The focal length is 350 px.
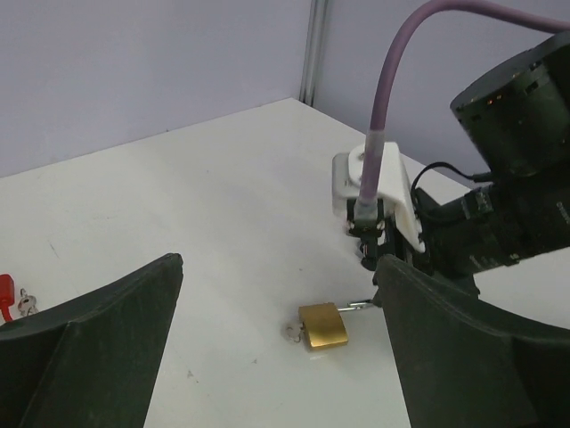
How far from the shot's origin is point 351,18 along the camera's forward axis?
0.709 meters

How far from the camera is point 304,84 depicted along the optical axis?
33.15 inches

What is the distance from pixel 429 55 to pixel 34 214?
683 mm

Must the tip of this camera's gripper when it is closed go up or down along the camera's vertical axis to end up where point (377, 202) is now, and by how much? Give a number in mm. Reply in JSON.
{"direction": "up", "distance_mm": 29}

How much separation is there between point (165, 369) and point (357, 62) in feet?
2.252

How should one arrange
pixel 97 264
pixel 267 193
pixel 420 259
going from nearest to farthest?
1. pixel 420 259
2. pixel 97 264
3. pixel 267 193

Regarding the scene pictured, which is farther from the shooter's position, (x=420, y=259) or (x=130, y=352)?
(x=420, y=259)

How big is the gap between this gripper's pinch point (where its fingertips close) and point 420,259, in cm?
14.8

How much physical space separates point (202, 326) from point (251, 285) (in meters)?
0.073

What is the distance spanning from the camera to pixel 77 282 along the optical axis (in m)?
0.384

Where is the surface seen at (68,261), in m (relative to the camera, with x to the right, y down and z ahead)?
(-0.258, 0.051, 0.404)

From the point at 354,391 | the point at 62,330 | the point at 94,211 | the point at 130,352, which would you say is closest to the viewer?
the point at 62,330

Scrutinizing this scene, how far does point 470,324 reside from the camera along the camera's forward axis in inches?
3.08

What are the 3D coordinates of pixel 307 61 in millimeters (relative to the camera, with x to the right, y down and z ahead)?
(49, -366, 807)

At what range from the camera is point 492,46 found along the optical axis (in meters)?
0.545

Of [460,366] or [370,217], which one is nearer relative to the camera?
[460,366]

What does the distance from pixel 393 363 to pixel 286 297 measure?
0.428ft

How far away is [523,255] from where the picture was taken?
23.0 centimetres

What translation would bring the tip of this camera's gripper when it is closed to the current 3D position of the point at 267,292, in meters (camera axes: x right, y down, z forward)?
(-0.018, 0.066, 0.247)

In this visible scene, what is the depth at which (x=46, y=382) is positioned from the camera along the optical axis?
2.59 inches

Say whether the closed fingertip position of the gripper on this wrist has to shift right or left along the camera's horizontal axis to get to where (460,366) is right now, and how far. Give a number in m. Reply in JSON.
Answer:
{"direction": "right", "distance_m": 0.045}

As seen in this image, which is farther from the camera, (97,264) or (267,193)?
(267,193)

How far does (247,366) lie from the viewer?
330mm

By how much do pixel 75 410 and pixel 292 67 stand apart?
814 millimetres

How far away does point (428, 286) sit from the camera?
0.106 metres

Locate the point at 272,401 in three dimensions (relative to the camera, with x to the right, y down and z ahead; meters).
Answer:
(-0.013, 0.163, 0.307)

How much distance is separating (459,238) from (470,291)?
0.153ft
